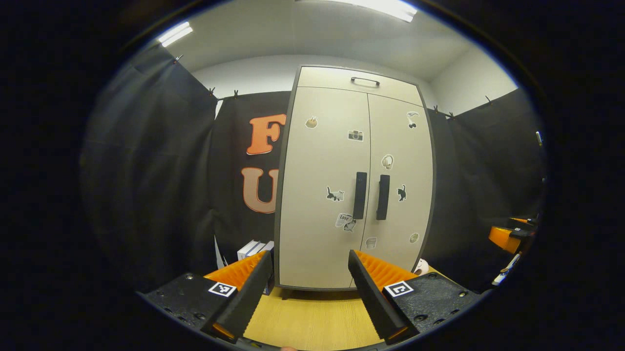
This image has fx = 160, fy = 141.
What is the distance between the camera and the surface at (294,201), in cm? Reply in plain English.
Relative to the camera, the surface at (294,201) sits at a depth of 44.3 centimeters.
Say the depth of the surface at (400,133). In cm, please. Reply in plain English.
The surface at (400,133) sits 45.2 centimeters from the camera.
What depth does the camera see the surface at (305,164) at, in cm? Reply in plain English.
The surface at (305,164) appears at a camera distance of 44.8 centimeters.
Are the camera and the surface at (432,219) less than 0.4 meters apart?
No.
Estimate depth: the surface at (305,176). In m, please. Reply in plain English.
The distance from the camera to the surface at (305,176) is 0.446 meters.
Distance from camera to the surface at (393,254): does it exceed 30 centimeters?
Yes.
